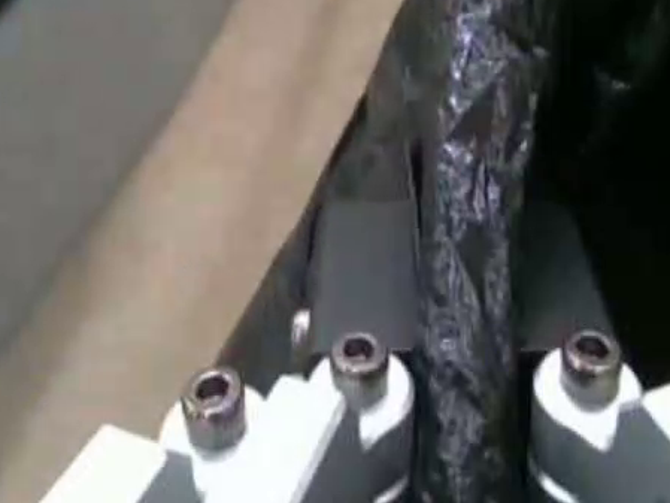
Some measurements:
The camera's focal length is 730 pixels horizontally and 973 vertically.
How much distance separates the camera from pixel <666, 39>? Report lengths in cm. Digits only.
15.7

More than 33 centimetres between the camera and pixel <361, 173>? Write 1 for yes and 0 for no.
0

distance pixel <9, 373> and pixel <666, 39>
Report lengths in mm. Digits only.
627

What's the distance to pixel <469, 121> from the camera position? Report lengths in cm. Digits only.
10.0

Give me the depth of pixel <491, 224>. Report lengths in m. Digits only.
0.098

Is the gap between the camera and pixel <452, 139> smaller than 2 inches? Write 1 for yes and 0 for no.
0

